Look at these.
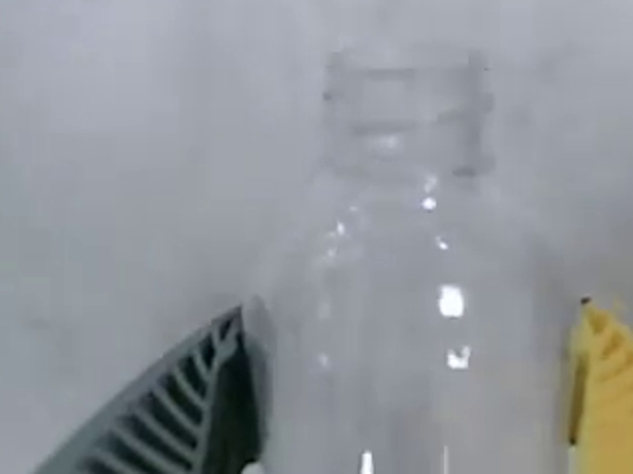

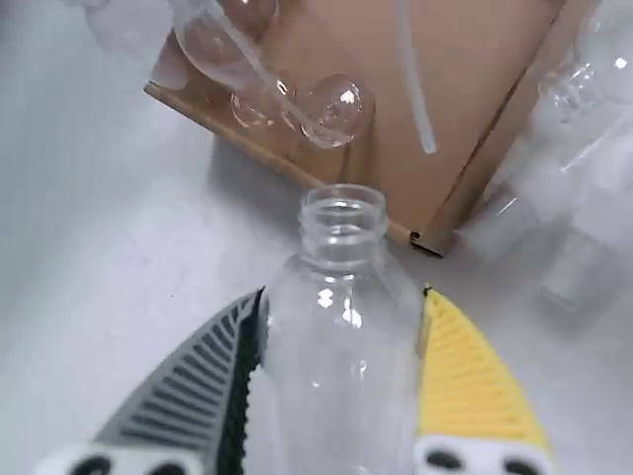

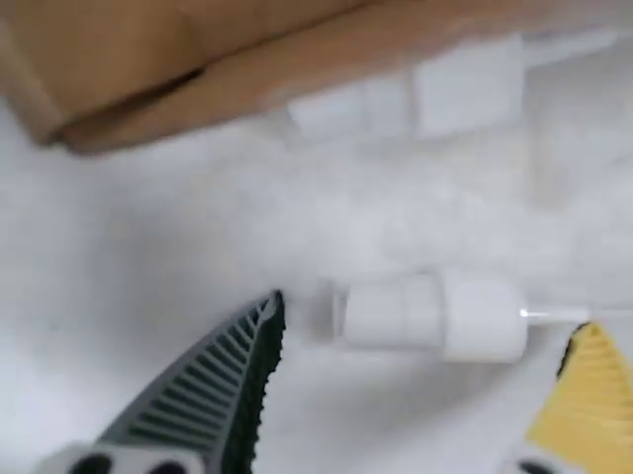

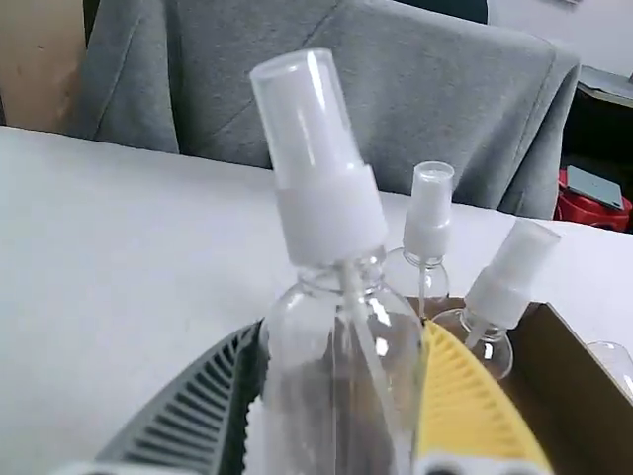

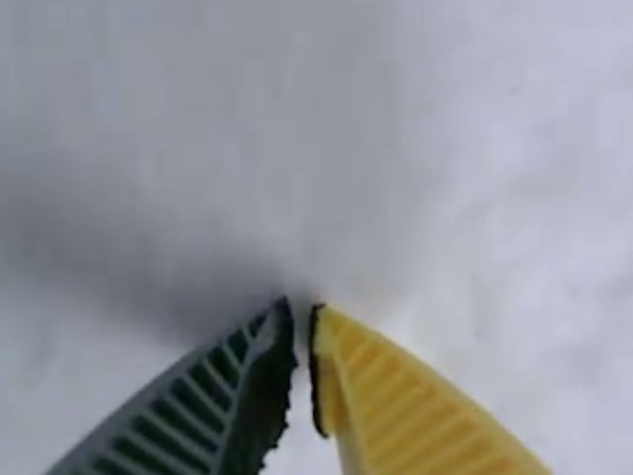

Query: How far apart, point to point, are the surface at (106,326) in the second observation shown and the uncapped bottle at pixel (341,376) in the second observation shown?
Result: 0.217 m
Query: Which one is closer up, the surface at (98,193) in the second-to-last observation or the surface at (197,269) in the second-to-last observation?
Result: The surface at (197,269) in the second-to-last observation, it seems.
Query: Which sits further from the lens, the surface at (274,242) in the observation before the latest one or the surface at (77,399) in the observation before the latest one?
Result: The surface at (274,242) in the observation before the latest one, it's more distant.
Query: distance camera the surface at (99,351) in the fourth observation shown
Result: That's 0.272 m.
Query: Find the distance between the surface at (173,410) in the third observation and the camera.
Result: The surface at (173,410) in the third observation sits about 0.086 m away.
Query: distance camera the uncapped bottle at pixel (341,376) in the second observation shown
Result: Somewhere near 0.131 m.
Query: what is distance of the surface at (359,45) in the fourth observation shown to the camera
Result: Maybe 0.449 m.
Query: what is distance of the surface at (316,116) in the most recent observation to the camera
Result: The camera is 0.126 m from the surface at (316,116) in the most recent observation.
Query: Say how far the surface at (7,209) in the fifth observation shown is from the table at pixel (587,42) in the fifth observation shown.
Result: About 0.093 m.
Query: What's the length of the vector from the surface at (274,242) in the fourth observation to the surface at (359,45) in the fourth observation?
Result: About 0.220 m apart.
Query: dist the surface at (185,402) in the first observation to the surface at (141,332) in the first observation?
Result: They're about 0.074 m apart.
